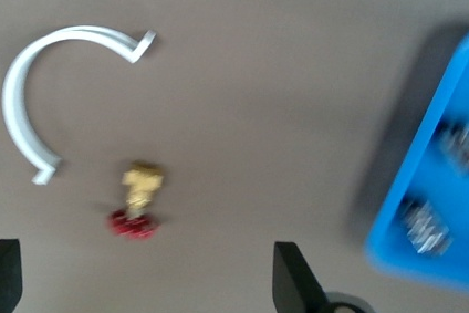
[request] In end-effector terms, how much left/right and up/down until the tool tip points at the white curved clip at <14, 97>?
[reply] Just 0.150 metres left and 0.043 metres up.
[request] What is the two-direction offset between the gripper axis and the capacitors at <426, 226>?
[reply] To center the capacitors at <426, 226> on the tool axis, the gripper moves 0.262 metres right and 0.084 metres down.
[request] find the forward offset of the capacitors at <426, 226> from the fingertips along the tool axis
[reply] Looks like 0.255 metres.
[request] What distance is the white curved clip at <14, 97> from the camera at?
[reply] The camera is 0.430 metres from the white curved clip at <14, 97>.
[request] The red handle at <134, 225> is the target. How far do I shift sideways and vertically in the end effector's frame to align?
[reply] The alignment correction needed for the red handle at <134, 225> in the gripper's frame is 0.032 metres left and 0.092 metres down.
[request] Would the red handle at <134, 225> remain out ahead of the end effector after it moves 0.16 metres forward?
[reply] yes
